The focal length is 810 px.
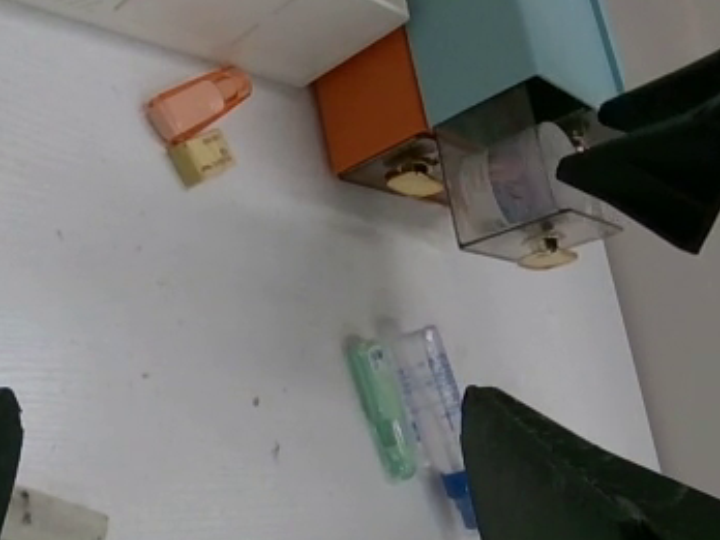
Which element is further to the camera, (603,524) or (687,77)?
(687,77)

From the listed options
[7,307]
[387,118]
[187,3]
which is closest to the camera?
[7,307]

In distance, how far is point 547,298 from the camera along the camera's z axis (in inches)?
29.35

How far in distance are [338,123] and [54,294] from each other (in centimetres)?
24.8

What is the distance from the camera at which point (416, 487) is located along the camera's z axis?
0.498m

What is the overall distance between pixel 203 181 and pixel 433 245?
0.747 ft

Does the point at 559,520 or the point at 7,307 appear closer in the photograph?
the point at 559,520

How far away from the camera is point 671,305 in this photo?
0.872 metres

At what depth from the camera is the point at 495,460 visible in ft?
0.419

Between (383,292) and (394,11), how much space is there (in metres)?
0.174

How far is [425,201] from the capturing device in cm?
61.6

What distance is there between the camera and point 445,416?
50.9cm

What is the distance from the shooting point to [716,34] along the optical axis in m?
0.894

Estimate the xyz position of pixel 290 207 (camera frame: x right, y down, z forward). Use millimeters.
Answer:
(-42, -37, 487)

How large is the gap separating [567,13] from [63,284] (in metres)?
0.364

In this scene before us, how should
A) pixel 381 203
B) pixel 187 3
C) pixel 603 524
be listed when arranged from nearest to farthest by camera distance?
pixel 603 524
pixel 187 3
pixel 381 203

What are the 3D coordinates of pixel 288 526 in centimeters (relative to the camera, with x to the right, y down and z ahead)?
(-3.6, 12.9, 40.1)

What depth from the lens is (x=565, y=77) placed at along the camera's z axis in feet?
1.585

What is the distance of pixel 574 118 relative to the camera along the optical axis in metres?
0.518

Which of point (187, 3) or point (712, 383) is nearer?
point (187, 3)

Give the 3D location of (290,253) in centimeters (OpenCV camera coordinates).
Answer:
(-4.1, -0.9, 47.3)

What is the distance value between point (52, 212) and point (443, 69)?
24.5cm

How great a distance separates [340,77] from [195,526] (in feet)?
0.990
